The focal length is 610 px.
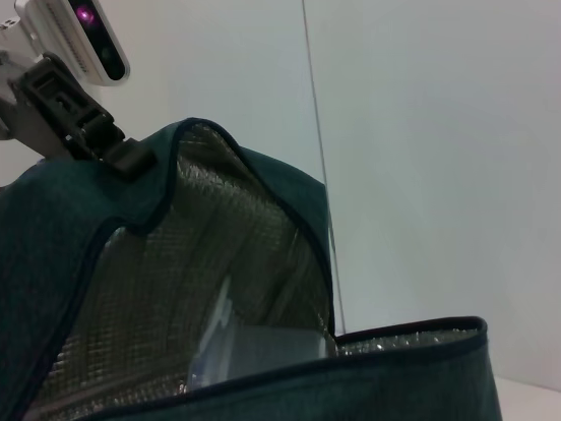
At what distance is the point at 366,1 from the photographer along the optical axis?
60.1cm

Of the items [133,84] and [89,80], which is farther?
[133,84]

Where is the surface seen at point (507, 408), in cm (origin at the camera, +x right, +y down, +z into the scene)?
(20.3, 17.7, 54.7)

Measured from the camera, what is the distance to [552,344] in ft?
1.701

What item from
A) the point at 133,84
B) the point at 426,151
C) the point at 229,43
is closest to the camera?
the point at 426,151

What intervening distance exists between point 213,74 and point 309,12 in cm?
21.0

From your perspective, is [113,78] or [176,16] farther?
[176,16]

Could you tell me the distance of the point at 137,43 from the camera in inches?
39.38

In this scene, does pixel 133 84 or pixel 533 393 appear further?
pixel 133 84

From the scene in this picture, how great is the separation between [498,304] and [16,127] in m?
0.421

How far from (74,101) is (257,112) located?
488 millimetres

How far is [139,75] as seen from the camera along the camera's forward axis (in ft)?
3.339

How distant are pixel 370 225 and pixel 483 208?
0.463ft

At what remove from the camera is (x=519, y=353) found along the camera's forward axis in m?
0.546

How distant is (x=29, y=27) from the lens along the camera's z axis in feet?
1.359

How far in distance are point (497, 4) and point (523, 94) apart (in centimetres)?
7.6

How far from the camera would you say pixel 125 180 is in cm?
27.8

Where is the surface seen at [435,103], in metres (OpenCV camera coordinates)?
(0.142, -0.099, 0.562)

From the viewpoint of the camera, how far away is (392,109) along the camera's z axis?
602 mm

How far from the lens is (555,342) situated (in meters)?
0.516

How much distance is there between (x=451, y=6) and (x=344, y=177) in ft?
0.703

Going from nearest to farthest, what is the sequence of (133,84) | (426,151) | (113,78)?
(113,78) → (426,151) → (133,84)

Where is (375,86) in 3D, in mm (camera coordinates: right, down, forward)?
(95, -124, 613)
